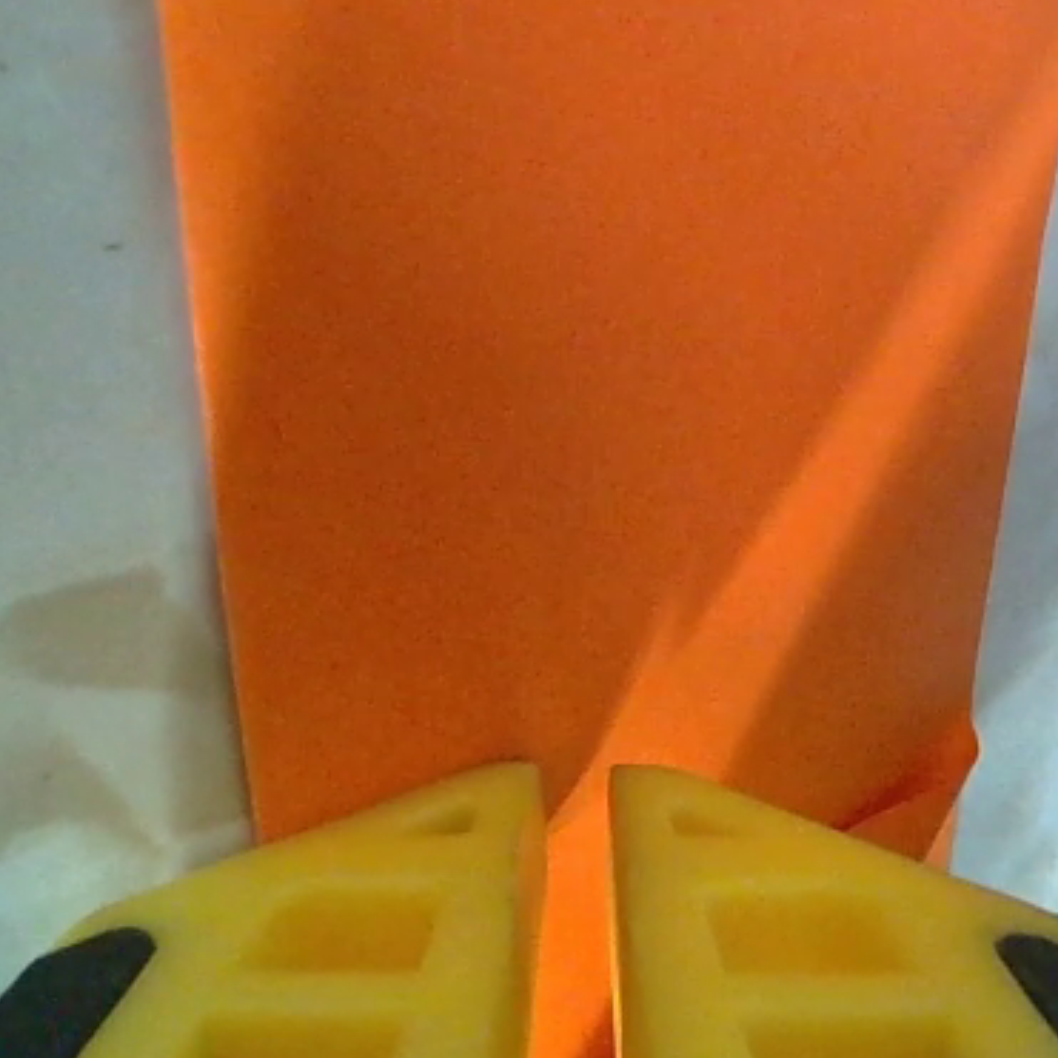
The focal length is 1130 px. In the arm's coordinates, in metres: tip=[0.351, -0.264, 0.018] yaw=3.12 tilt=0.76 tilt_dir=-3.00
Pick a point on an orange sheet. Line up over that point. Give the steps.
Orange sheet: pixel (617, 169)
Where the gripper would land: (557, 807)
Error right in the picture: about 0.005 m
Error up in the picture: about 0.053 m
Picture right, in the arm's axes = (cos(yaw), sin(yaw)) = (cos(3.12), sin(3.12)) = (-1.000, 0.022)
Picture up, in the arm's axes = (-sin(yaw), cos(yaw)) = (-0.022, -1.000)
Move = error right * picture right + error up * picture up = 0.005 * (-1.000, 0.022) + 0.053 * (-0.022, -1.000) = (-0.006, -0.053) m
New position = tip + move = (0.351, -0.264) + (-0.006, -0.053) = (0.345, -0.317) m
Distance to move = sqrt((-0.006)^2 + (-0.053)^2) = 0.053 m
Lined up before the move (within 0.02 m)? 0.053 >= 0.02, so no
